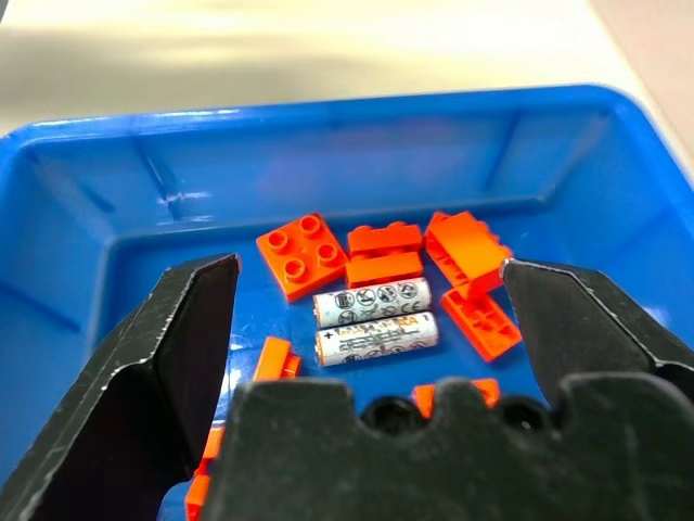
* **camera depth of the spot at pixel (24, 227) (inches):** 5.3
* **distance from camera to the spot at pixel (405, 236) (inches):** 7.0
* **est. distance the spot at pixel (384, 343) to the spot at pixel (155, 76) (inches):** 7.9
